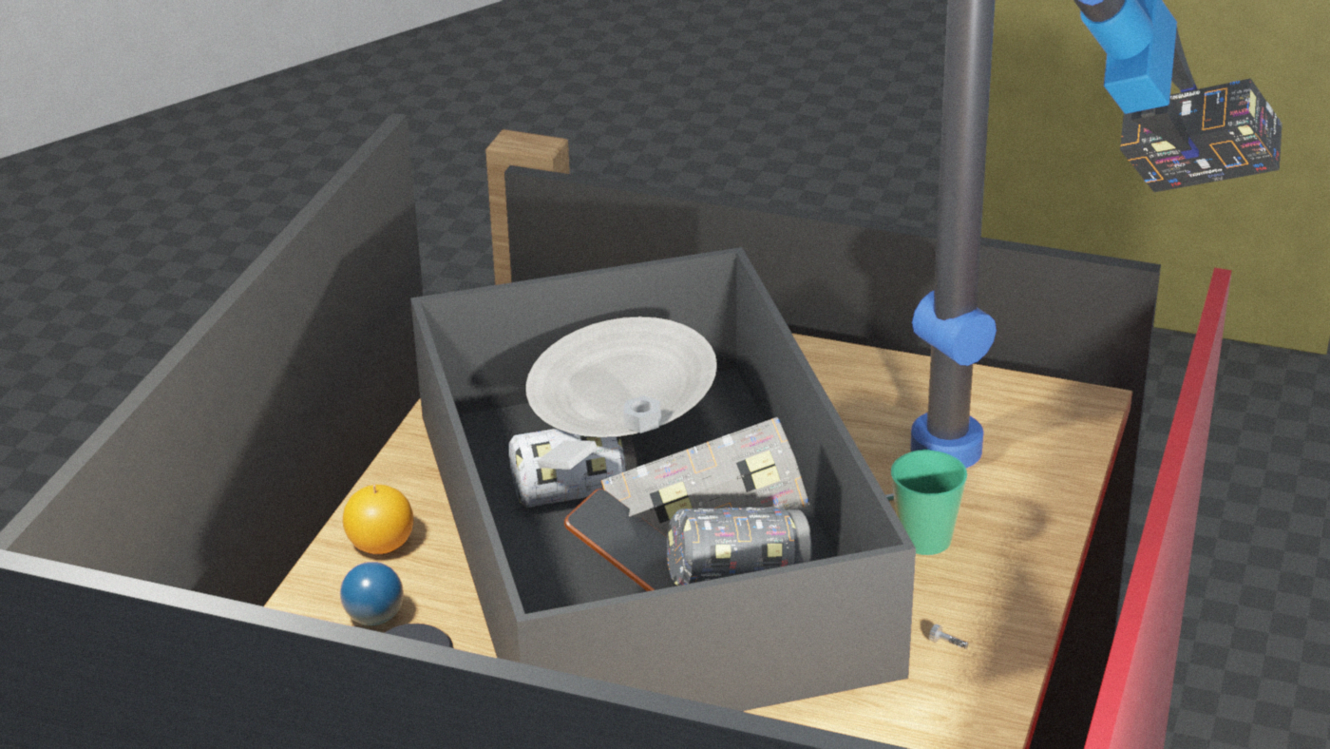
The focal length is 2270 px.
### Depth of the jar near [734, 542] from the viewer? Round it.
2.3 m

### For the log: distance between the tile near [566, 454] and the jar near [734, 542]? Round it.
0.3 m

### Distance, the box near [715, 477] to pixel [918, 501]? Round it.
0.2 m

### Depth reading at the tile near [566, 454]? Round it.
2.5 m

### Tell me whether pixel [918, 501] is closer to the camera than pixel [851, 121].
yes

